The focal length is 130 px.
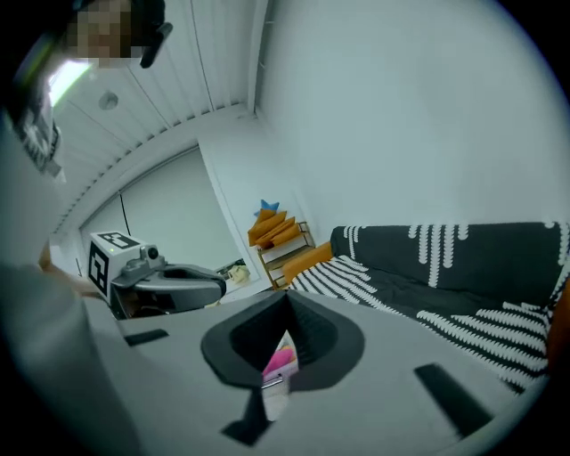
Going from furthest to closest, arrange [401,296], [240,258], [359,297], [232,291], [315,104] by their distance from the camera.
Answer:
1. [240,258]
2. [232,291]
3. [315,104]
4. [359,297]
5. [401,296]

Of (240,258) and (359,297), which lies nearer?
(359,297)

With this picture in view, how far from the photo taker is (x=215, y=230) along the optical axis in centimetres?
184.3

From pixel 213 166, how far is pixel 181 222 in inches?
38.25

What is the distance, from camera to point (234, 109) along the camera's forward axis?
1.700 meters

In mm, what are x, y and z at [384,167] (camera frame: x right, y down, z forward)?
(559, -317, 639)

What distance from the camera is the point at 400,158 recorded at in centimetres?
52.8

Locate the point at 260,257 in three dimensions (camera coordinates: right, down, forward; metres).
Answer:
(-0.304, 0.402, 1.510)

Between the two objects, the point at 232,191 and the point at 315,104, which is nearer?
the point at 315,104

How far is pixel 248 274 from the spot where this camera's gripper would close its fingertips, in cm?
184.8

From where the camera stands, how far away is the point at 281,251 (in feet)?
6.061

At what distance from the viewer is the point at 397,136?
0.484m

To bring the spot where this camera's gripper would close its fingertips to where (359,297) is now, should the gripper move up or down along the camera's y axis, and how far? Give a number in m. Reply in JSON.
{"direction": "down", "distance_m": 0.369}

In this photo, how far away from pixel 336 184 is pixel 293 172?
0.798 meters

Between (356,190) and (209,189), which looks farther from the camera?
(209,189)

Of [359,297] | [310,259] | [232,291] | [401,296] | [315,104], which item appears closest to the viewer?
[401,296]

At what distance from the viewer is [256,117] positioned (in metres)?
1.834

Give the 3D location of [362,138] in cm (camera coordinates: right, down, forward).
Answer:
(46.5, -51.7, 67.5)

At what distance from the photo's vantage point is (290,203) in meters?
1.871

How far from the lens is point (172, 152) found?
160.9 centimetres

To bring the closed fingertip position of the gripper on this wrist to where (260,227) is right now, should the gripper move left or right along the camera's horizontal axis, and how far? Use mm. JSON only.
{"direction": "left", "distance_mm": 287}

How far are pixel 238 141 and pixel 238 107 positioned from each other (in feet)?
2.169

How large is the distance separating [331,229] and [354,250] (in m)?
0.446

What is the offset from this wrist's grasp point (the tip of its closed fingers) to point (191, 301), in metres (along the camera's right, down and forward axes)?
(-0.101, 0.036, 0.014)

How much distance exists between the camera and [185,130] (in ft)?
5.043

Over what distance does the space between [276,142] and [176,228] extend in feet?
6.518

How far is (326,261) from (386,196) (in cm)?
81.4
